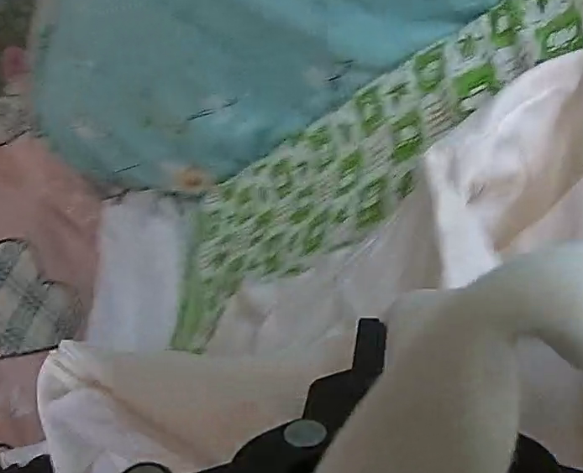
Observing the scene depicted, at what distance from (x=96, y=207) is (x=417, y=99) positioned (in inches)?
27.43

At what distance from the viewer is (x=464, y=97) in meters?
0.361

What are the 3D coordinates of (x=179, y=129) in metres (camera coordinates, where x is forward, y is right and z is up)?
(0.650, -0.148, 0.135)

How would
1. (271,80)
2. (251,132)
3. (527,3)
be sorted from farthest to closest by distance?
(251,132) → (271,80) → (527,3)

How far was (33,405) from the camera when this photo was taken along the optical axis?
0.748 metres

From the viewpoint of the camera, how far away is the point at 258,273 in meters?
0.567

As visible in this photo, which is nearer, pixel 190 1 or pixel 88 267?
pixel 190 1

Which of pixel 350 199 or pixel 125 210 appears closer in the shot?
pixel 350 199

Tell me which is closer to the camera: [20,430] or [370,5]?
[370,5]

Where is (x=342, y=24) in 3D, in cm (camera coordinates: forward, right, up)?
(44.2, 4.2, 19.3)

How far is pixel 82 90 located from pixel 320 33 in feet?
1.278

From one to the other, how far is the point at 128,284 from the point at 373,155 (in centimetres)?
54.2

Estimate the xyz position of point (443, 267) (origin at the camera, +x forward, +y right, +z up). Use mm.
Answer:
(246, 74, -16)

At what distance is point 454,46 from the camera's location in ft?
1.250

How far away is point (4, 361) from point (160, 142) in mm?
435

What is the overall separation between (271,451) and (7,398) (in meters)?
0.816

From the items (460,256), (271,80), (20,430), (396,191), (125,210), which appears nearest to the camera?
(460,256)

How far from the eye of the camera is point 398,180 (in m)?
0.405

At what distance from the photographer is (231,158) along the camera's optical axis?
2.208ft

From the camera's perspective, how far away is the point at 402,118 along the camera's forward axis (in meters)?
0.424

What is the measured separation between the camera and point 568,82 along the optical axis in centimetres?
25.5

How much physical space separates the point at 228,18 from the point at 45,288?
579 mm

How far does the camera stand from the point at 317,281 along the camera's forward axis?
0.416 meters
